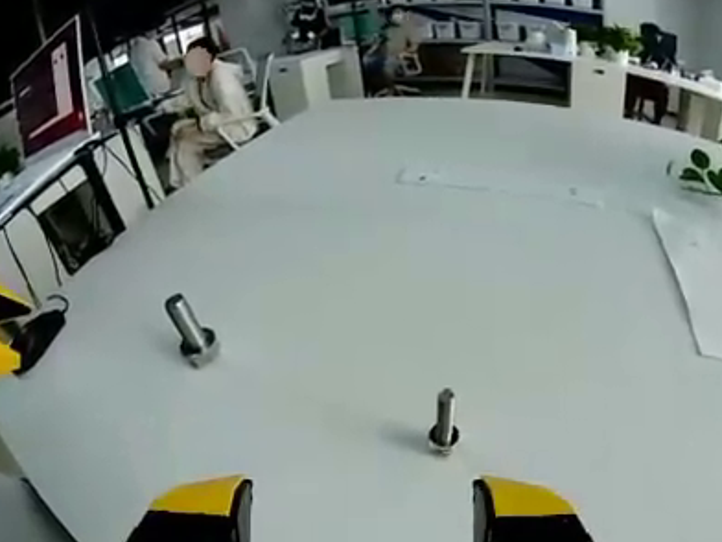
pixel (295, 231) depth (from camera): 49.1 cm
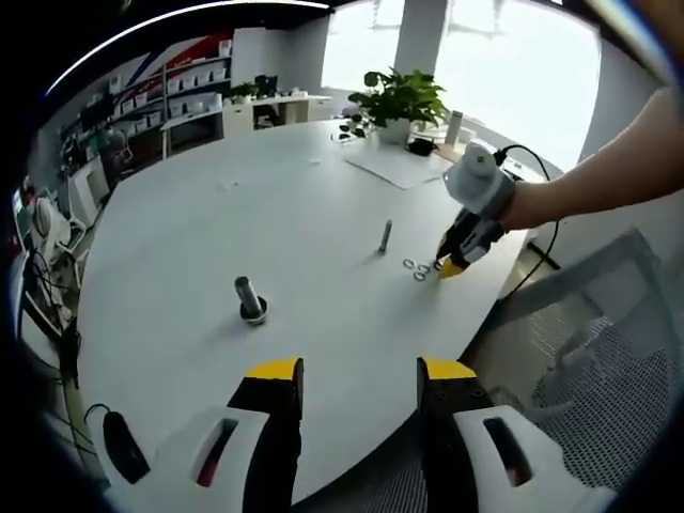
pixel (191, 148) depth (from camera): 317.8 cm
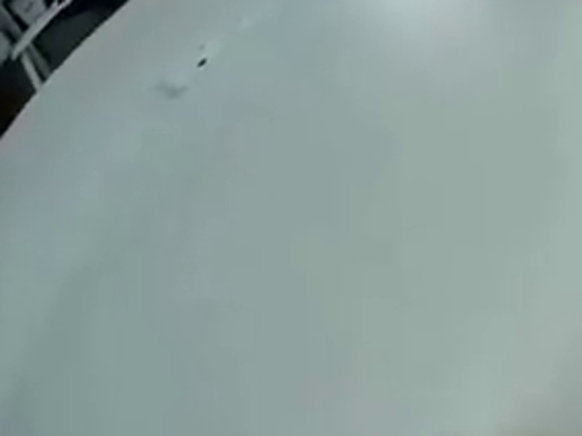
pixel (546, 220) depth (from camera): 16.3 cm
